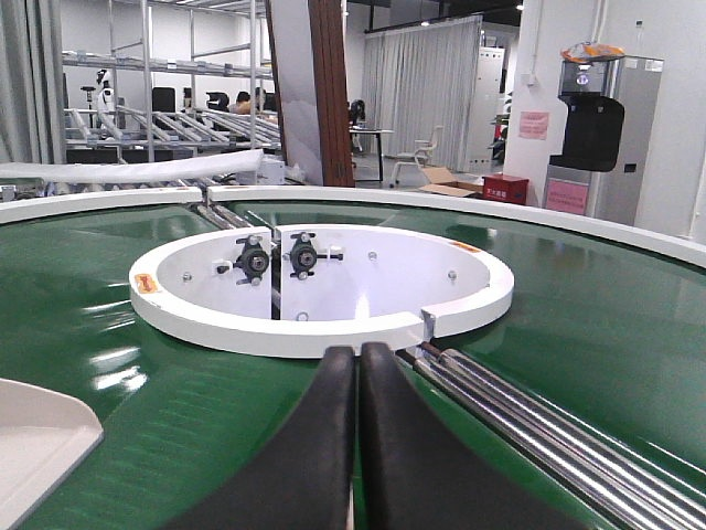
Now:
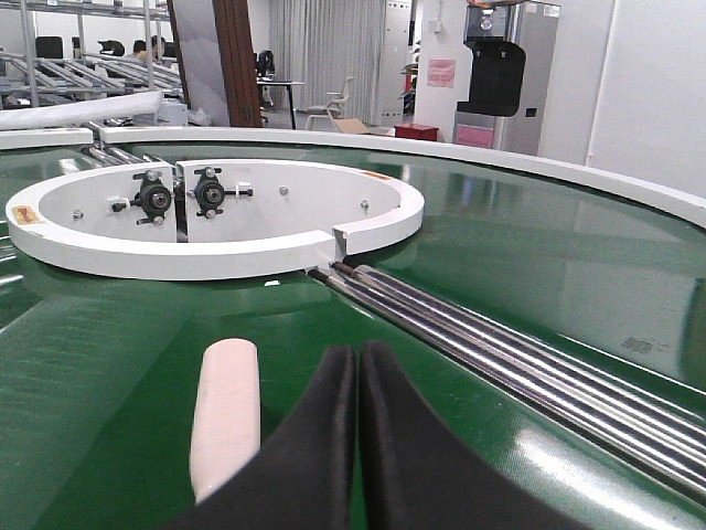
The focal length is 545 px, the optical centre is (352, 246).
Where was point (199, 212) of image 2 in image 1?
[292, 273]
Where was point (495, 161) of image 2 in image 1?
[590, 230]
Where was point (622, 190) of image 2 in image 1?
out of view
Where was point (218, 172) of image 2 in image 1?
[312, 237]
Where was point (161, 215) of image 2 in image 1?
[259, 277]
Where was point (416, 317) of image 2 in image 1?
[504, 415]
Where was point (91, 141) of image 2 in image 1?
[199, 199]
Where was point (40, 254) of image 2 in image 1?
[157, 323]
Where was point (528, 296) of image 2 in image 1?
[625, 397]
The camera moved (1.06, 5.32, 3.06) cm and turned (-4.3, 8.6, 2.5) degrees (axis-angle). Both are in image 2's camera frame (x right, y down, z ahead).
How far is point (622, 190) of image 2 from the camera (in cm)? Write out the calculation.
Same point in image 1: out of view, so can't triangulate
Depth by eye ≈ 118.0 cm
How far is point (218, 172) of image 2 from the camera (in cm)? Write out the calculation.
Same point in image 1: (312, 237)
Lens distortion: small
Corrected for the turn = (312, 237) rotated by (4.3, -8.6, -2.5) degrees = (227, 199)
Parallax in y = 199 - 172 = 27 px
Pixels from centre = 199 - 246 = -47 px
Depth = (focal length · move down - pixels from centre · move ahead) / parallax = (545 · 5.32 - (-47) · 3.06) / 27 = (2899.4 - (-143.82)) / 27 = 3043.22 / 27 = 112.7 cm
